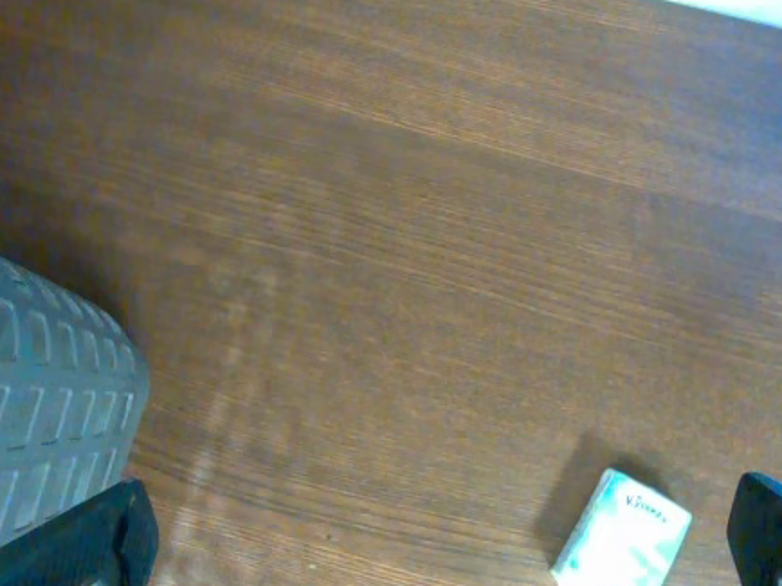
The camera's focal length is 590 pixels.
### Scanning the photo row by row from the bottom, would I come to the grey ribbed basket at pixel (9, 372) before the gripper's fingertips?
no

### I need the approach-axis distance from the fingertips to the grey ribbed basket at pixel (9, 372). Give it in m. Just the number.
0.118

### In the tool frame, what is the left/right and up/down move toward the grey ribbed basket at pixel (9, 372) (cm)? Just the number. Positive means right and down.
-16.9, 5.1

